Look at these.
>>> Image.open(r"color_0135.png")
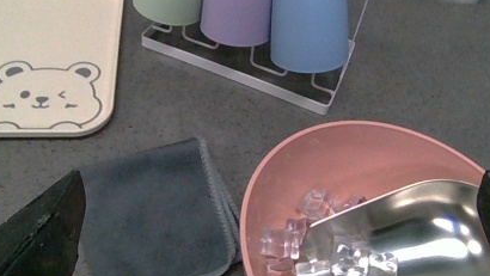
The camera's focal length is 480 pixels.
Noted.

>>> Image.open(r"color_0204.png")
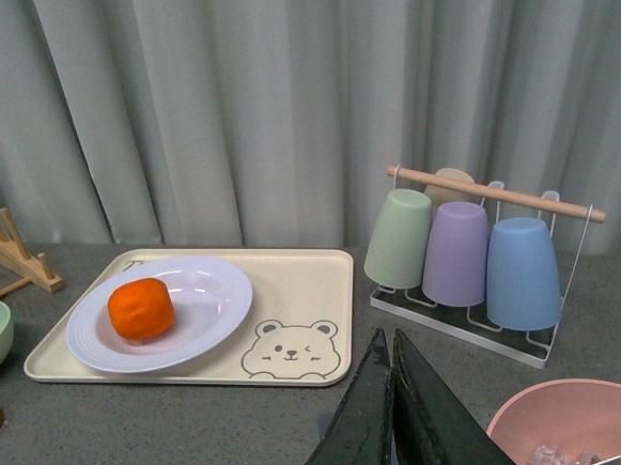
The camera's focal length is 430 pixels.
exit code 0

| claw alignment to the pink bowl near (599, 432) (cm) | right 20.4 / down 24.0 |
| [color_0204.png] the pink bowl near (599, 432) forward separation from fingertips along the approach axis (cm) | 14.9 |
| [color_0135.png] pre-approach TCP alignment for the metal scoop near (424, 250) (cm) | right 11.6 / down 18.4 |
